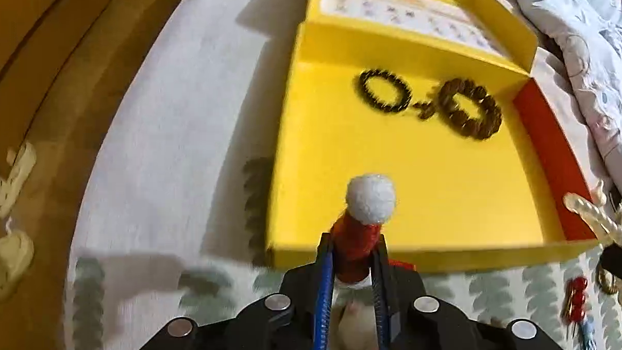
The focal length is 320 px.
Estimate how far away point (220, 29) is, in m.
0.367
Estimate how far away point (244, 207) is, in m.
0.259
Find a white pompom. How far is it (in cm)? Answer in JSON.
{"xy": [371, 194], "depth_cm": 8.6}
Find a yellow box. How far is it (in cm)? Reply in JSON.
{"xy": [476, 203], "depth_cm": 31.1}
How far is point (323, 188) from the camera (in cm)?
28.6
